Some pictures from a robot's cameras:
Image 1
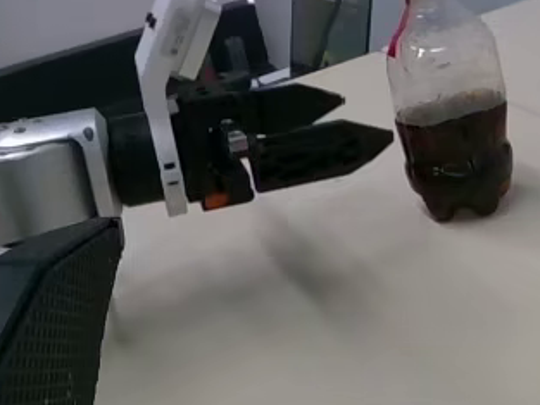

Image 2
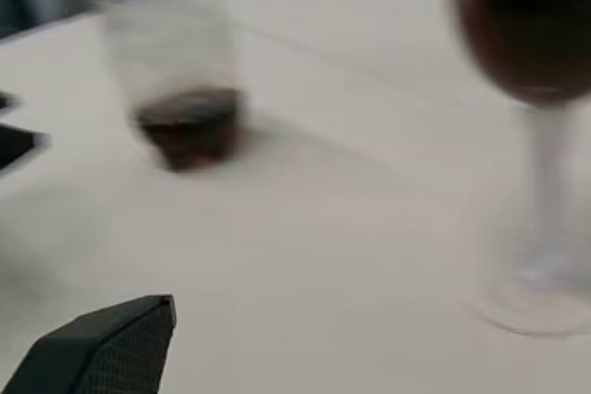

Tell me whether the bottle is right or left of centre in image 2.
left
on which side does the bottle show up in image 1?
right
